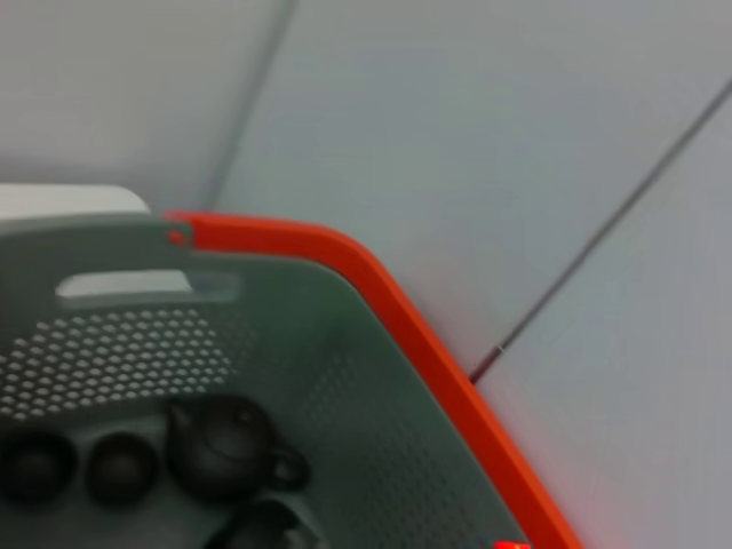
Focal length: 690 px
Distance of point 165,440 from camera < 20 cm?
No.
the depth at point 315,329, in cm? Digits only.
47.5
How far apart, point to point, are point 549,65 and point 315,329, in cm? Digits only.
22.4
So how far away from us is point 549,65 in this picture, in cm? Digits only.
38.0
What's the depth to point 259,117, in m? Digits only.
0.650
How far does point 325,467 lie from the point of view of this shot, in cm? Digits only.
48.6
